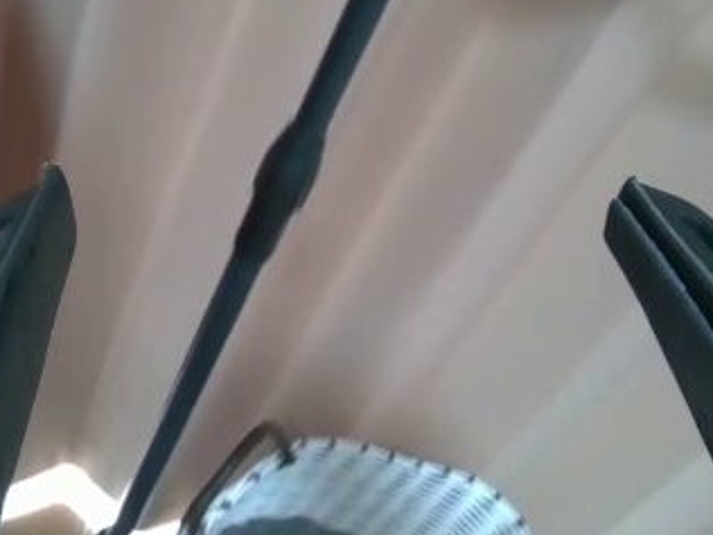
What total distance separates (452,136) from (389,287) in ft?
0.603

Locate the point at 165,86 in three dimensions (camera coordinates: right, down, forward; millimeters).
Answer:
(-167, -158, 619)

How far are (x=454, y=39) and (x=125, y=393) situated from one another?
60.1 centimetres

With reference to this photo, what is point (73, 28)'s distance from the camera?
1.931 feet

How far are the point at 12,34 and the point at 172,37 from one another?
0.145 metres

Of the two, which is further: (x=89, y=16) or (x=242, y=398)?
(x=242, y=398)

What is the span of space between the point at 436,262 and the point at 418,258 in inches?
0.73

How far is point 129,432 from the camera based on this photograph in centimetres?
95.5

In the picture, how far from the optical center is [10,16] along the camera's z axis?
586mm

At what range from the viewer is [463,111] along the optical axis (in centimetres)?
63.5

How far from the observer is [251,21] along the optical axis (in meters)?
0.573

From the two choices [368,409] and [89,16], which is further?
[368,409]

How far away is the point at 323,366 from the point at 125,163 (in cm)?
31.5

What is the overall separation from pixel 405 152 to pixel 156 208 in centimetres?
25.1

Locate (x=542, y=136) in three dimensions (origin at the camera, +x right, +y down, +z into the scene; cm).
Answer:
(16.0, -11.5, 65.1)

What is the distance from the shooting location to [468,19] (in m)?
0.575

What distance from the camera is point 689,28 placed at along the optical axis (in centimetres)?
58.5

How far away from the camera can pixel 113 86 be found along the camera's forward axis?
0.621 metres

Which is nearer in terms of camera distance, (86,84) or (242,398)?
(86,84)

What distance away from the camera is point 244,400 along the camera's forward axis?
34.43 inches

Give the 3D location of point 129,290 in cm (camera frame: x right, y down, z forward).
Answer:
(-25.2, 2.5, 78.9)
